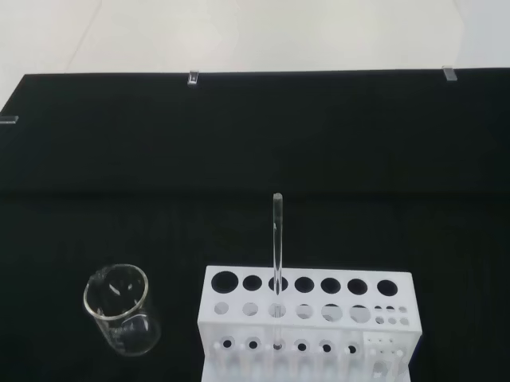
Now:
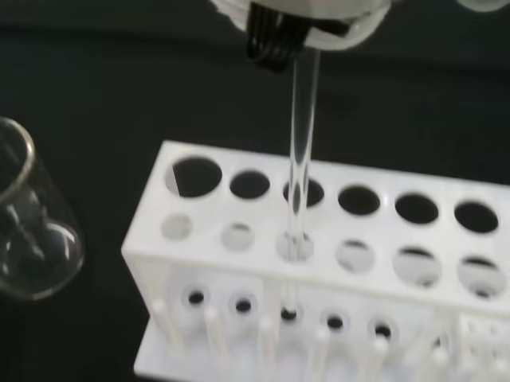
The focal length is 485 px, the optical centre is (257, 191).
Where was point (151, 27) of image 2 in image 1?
[173, 181]
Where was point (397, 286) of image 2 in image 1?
[323, 322]
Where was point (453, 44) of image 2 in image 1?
[354, 175]
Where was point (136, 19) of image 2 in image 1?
[162, 176]
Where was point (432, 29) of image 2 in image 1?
[342, 165]
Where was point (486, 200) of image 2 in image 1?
[362, 278]
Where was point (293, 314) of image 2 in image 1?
[280, 346]
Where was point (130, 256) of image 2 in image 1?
[200, 324]
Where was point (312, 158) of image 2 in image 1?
[280, 256]
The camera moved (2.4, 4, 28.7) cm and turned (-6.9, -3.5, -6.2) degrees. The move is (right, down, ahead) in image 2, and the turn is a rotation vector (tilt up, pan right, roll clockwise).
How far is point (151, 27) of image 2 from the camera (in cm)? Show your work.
Same point in image 1: (173, 181)
Lens distortion: small
Without the rotation = (173, 181) rotated by (6.9, 3.5, 6.2) degrees = (207, 115)
Parallax in y = 115 - 27 = 88 px
Pixels from centre = 115 - 191 = -76 px
Depth = (focal length · move down - pixels from centre · move ahead) / parallax = (485 · 4 - (-76) · 28.7) / 88 = (1940 - (-2181.2)) / 88 = 4121.2 / 88 = 46.8 cm
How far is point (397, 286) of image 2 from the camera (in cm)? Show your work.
Same point in image 1: (323, 322)
Lens distortion: small
Without the rotation = (323, 322) rotated by (6.9, 3.5, 6.2) degrees = (340, 270)
Parallax in x = 340 - 397 = -57 px
Pixels from centre = 340 - 257 = 83 px
Depth = (focal length · move right - pixels from centre · move ahead) / parallax = (485 · 2.4 - 83 · 28.7) / (-57) = (1164 - 2382.1) / (-57) = -1218.1 / (-57) = 21.4 cm
